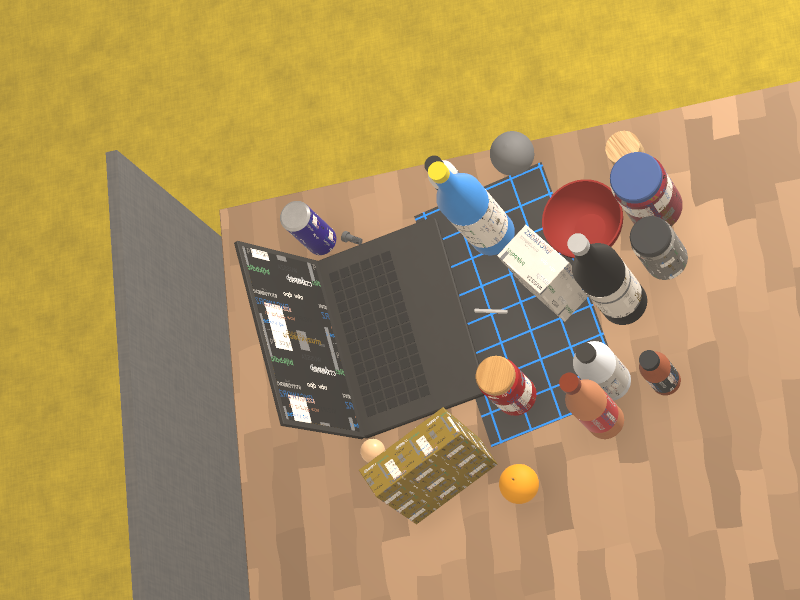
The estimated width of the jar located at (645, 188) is 0.09 metres.
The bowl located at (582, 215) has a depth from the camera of 3.90 metres.
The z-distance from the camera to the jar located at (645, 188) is 3.72 metres.
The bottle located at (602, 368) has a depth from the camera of 3.67 metres.
